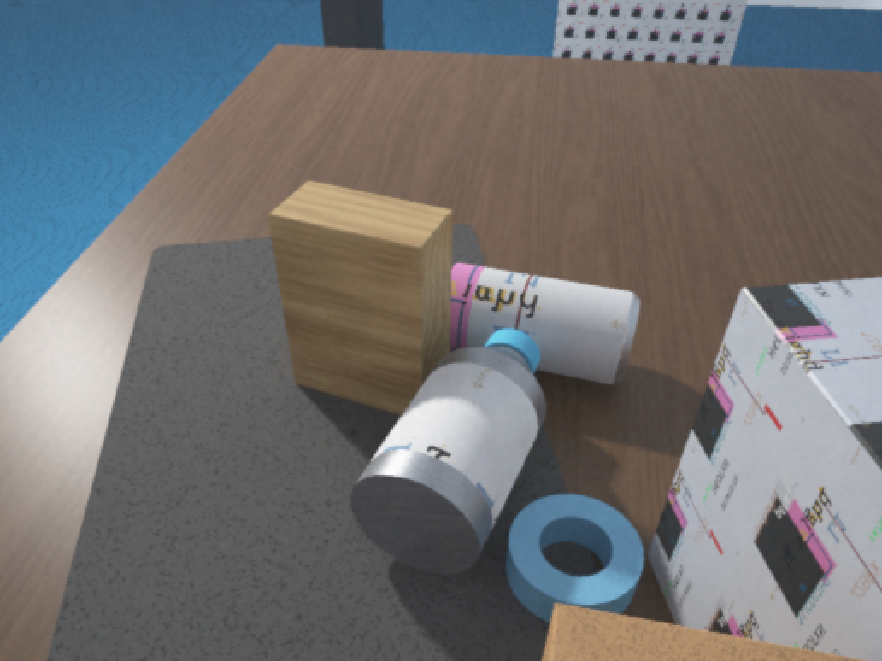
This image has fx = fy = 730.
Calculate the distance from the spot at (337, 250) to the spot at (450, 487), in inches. 5.1
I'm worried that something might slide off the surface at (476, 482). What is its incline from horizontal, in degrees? 45
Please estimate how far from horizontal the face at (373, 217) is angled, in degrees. 0
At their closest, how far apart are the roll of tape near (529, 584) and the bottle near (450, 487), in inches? 0.3
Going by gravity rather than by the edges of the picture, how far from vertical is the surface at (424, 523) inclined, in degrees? 0
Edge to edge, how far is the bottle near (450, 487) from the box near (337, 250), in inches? 0.2
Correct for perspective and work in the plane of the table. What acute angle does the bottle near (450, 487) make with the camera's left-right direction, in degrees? 67
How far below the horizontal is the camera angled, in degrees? 38
